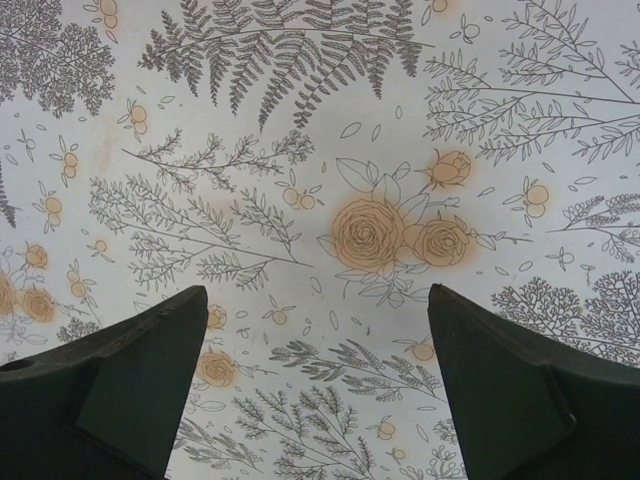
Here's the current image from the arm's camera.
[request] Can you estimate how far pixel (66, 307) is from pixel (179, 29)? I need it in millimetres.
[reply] Straight line: 209 mm.
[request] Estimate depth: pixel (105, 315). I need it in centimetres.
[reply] It's about 27.9 cm away.
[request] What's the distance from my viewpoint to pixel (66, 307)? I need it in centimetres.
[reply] About 28.6 cm.
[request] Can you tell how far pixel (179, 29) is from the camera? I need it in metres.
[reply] Depth: 0.217 m.
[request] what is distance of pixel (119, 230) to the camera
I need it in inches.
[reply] Around 10.2 in.
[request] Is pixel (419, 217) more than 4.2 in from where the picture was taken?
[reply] yes
